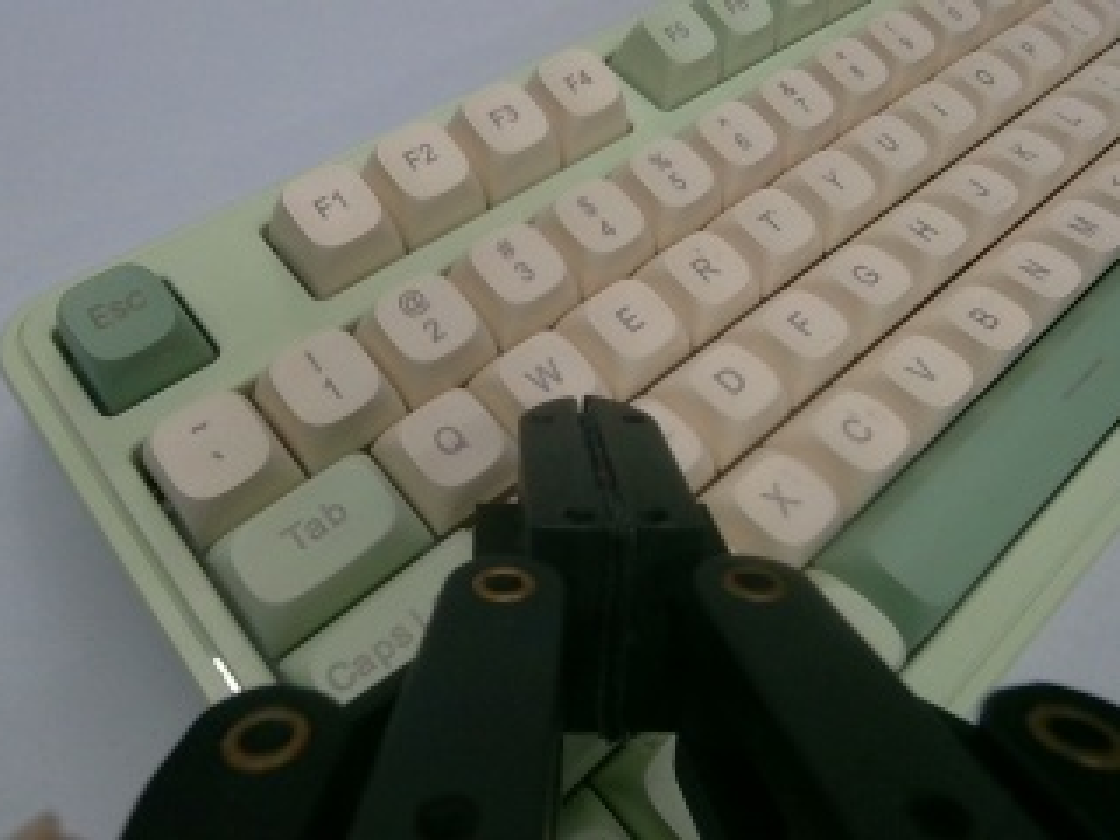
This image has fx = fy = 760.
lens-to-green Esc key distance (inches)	4
